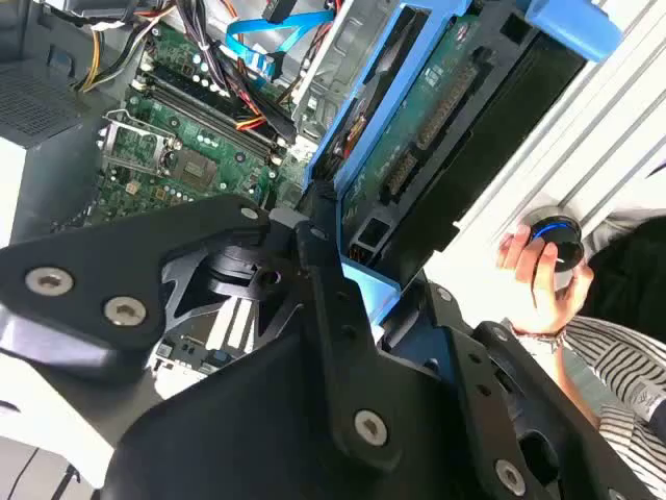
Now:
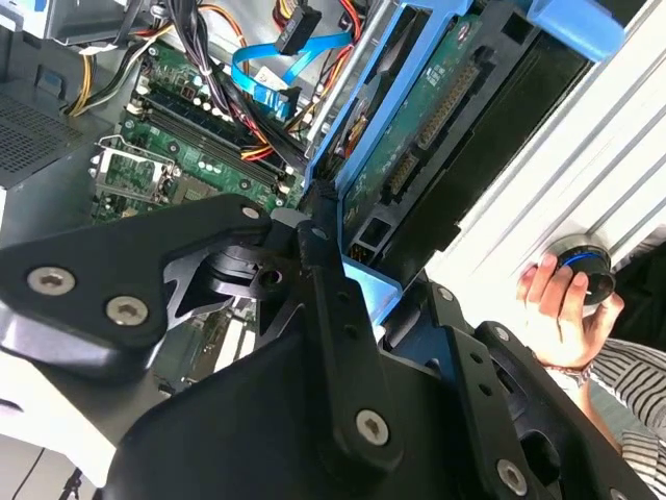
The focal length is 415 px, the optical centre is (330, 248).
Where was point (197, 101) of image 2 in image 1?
[196, 78]
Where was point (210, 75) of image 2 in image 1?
[208, 50]
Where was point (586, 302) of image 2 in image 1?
[556, 270]
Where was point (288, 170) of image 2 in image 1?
[280, 142]
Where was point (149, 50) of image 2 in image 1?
[152, 30]
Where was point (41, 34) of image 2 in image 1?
[61, 6]
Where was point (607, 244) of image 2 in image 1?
[578, 215]
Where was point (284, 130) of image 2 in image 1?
[276, 103]
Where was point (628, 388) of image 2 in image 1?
[607, 366]
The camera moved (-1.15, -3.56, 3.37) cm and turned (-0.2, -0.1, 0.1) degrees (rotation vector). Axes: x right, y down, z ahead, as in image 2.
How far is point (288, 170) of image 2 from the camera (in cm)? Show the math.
Same point in image 1: (280, 142)
Lens distortion: small
With the camera's turn undone = (280, 142) rotated by (0.2, 0.1, -0.1) degrees = (281, 141)
Parallax in y = 141 - 170 = -29 px
Pixels from centre = 141 - 248 = -107 px
Depth = (focal length * move down - pixels from centre * move ahead) / parallax = (415 * (-3.56) - (-107) * 3.37) / (-29) = (-1477.4 - (-360.59)) / (-29) = -1116.81 / (-29) = 38.5 cm
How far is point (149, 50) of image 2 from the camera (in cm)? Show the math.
Same point in image 1: (152, 30)
Lens distortion: small
With the camera's turn undone = (152, 30) rotated by (0.2, 0.1, -0.1) degrees = (152, 29)
Parallax in y = 29 - 50 = -21 px
Pixels from centre = 29 - 248 = -219 px
Depth = (focal length * move down - pixels from centre * move ahead) / parallax = (415 * (-3.56) - (-219) * 3.37) / (-21) = (-1477.4 - (-738.03)) / (-21) = -739.37 / (-21) = 35.2 cm
